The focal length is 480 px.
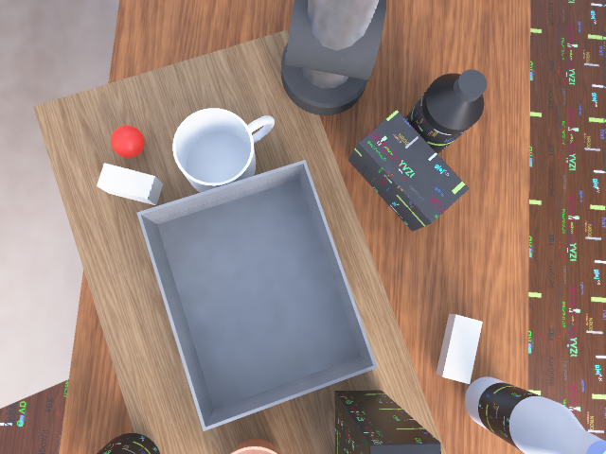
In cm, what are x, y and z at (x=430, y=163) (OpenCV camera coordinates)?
(14.8, -7.4, 56.3)

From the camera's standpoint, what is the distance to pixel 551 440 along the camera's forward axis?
439 mm

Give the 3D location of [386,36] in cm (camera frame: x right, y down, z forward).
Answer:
(11.6, -26.3, 66.7)

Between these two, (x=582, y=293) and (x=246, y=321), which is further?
(x=582, y=293)

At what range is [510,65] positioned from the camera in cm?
67.3

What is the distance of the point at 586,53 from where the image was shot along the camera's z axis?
163.4cm

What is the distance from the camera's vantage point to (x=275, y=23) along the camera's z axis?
25.94 inches

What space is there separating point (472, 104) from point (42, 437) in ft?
4.73

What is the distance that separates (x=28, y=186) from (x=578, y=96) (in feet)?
5.42

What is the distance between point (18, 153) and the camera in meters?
1.02

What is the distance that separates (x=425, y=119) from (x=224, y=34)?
0.30 m

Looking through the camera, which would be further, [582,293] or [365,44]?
[582,293]

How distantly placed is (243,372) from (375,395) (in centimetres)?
16.0

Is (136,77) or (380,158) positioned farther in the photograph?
(136,77)

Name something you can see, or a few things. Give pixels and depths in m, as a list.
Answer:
- ball (127,141): 0.584 m
- bin (255,293): 0.605 m
- mug (217,148): 0.625 m
- block (130,183): 0.572 m

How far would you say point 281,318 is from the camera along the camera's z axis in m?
0.60

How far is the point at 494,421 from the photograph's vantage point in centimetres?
52.5

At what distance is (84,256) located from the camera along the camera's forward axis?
1.969ft
